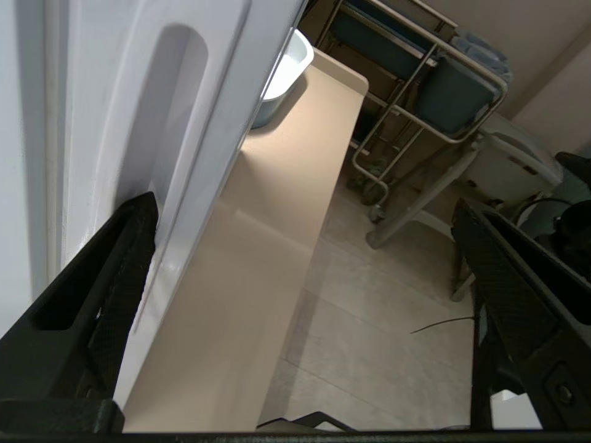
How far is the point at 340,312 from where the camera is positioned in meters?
1.692

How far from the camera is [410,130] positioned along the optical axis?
197.2cm

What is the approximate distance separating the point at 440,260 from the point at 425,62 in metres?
1.093

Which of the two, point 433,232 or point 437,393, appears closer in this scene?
point 437,393

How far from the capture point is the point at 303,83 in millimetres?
772

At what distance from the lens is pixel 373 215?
2.157 metres

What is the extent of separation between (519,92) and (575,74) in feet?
0.798

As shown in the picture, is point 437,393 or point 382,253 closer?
point 437,393

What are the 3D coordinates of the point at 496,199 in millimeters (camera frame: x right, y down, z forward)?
(966, -104, 1988)

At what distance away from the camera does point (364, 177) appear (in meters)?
2.214

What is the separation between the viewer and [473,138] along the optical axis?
1.933 metres

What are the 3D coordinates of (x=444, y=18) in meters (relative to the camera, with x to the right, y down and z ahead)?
(0.663, -0.913, 1.843)

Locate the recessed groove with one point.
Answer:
(175, 111)

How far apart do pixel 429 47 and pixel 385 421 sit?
57.79 inches

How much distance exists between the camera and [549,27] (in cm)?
187.6

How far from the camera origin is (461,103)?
68.90 inches

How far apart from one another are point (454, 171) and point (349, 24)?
0.809m

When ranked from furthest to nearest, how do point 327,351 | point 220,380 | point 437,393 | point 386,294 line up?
point 386,294 > point 437,393 > point 327,351 > point 220,380
